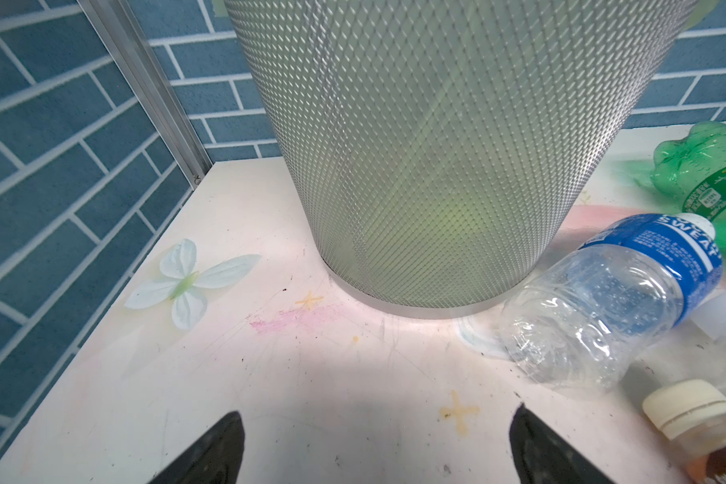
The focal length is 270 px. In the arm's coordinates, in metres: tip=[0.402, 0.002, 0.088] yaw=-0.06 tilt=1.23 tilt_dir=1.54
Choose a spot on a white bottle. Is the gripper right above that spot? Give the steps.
White bottle: pixel (583, 318)
Going straight down, the gripper lands at: (382, 469)
Offset right in the image ≈ 0.108 m
Offset up in the image ≈ 0.050 m
Image right, in the arm's axes = (cos(yaw), sin(yaw)) = (cos(-0.06), sin(-0.06)) = (0.998, -0.060)
Image up, in the arm's axes = (-sin(yaw), cos(yaw)) = (0.060, 0.998)
Move = offset right × image right + offset up × image up = 0.108 × (0.998, -0.060) + 0.050 × (0.060, 0.998) = (0.111, 0.043) m
Target = tip + move = (0.402, 0.002) + (0.111, 0.043) = (0.513, 0.045) m
Distance to move = √(0.111² + 0.043²) = 0.119 m
Lined up (within 0.02 m)? 0.119 ≥ 0.02, so no
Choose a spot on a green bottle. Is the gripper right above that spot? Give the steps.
Green bottle: pixel (696, 175)
Going straight down, the gripper lands at: (382, 469)
Offset right in the image ≈ 0.285 m
Offset up in the image ≈ 0.189 m
Image right, in the arm's axes = (cos(yaw), sin(yaw)) = (cos(-0.06), sin(-0.06)) = (0.998, -0.060)
Image up, in the arm's axes = (-sin(yaw), cos(yaw)) = (0.060, 0.998)
Move = offset right × image right + offset up × image up = 0.285 × (0.998, -0.060) + 0.189 × (0.060, 0.998) = (0.296, 0.172) m
Target = tip + move = (0.402, 0.002) + (0.296, 0.172) = (0.698, 0.174) m
Distance to move = √(0.296² + 0.172²) = 0.342 m
Lined up (within 0.02 m)? 0.342 ≥ 0.02, so no
